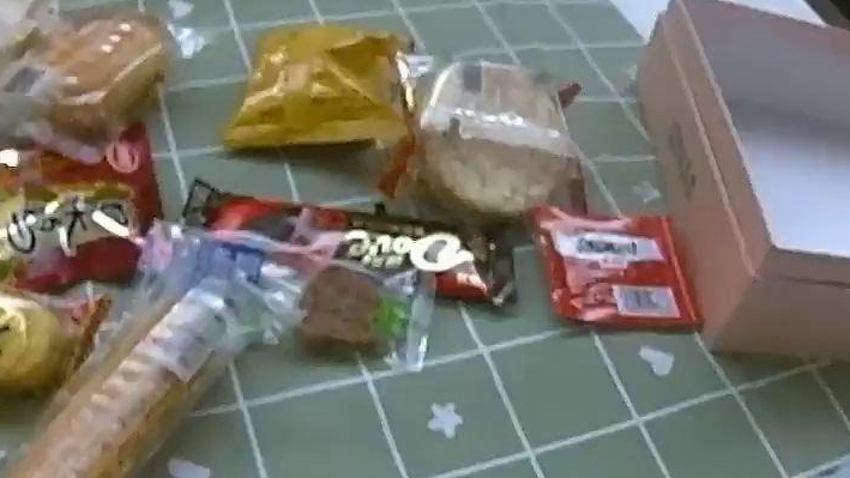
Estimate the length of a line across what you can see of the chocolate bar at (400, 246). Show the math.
Actual size ≈ 15.0 cm
Opposite edges: (191, 188), (514, 279)
Apparent size = √((514 − 191)² + (279 − 188)²) = 336 px
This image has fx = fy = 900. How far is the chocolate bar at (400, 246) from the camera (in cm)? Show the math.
Distance = focal length × actual size ÷ apparent size = 900 × 15.0 ÷ 336 = 40.2 cm
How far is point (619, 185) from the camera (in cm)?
45.1
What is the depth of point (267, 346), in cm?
35.3
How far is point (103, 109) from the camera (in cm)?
37.3
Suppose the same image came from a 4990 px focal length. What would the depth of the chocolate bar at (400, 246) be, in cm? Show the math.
Distance = focal length × actual size ÷ apparent size = 4990 × 15.0 ÷ 336 = 222.8 cm
